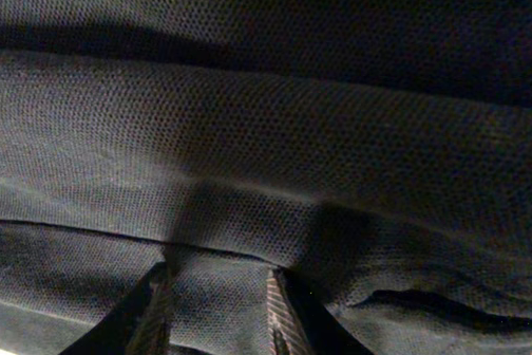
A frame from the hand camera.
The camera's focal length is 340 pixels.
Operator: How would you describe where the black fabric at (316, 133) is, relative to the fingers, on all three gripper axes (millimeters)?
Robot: It needs 17 millimetres to the right, 50 millimetres up and 13 millimetres back.
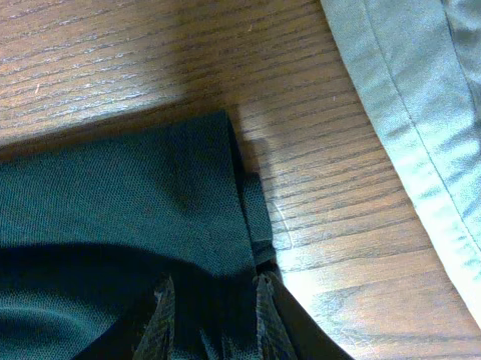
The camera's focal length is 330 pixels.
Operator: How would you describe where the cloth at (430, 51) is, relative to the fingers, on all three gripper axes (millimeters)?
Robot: It needs 73 millimetres to the right, 65 millimetres up and 46 millimetres forward.
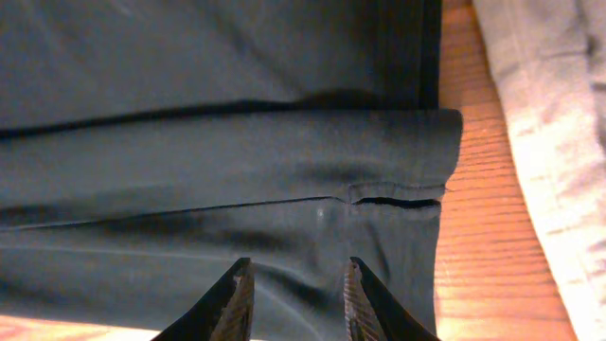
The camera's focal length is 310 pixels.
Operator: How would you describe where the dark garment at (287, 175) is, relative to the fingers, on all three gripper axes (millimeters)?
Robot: It needs 7 millimetres to the left, 2 millimetres up and 71 millimetres forward.
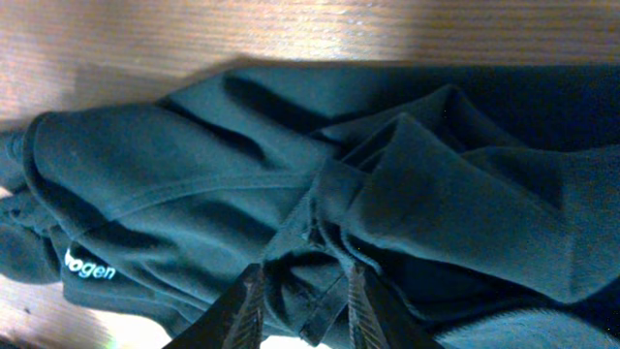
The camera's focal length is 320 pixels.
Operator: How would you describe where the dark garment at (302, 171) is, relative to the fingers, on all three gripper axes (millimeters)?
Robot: It needs 2 millimetres to the left, 11 millimetres up and 63 millimetres forward.
